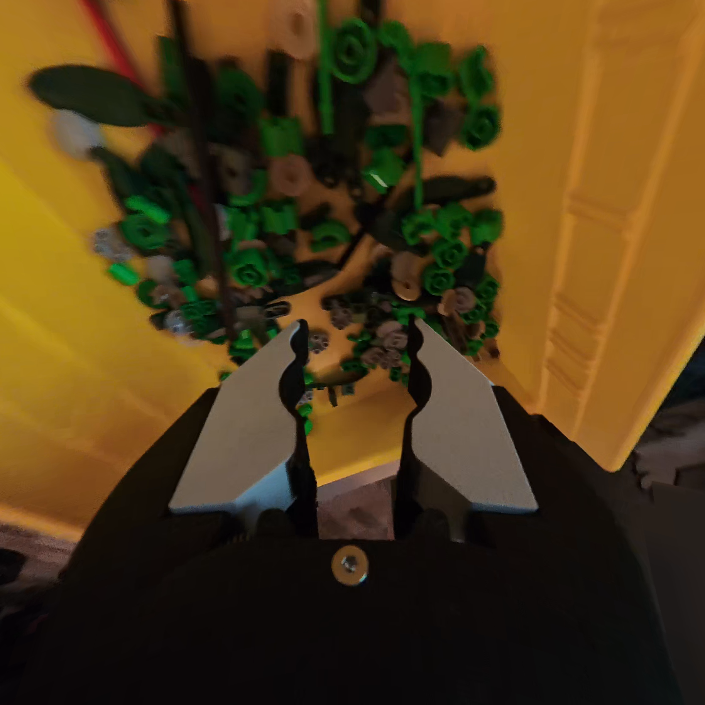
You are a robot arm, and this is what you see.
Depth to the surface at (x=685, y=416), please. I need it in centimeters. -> Around 31.5 centimeters
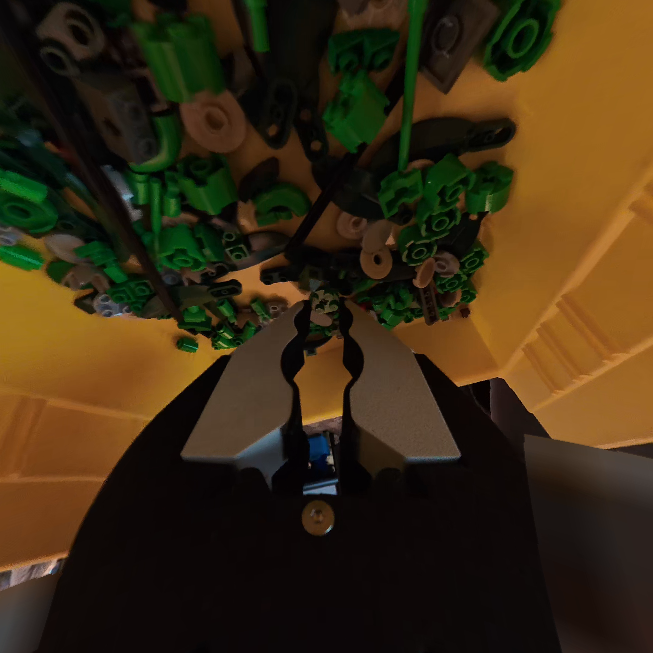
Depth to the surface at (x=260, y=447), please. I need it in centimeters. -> Around 6.7 centimeters
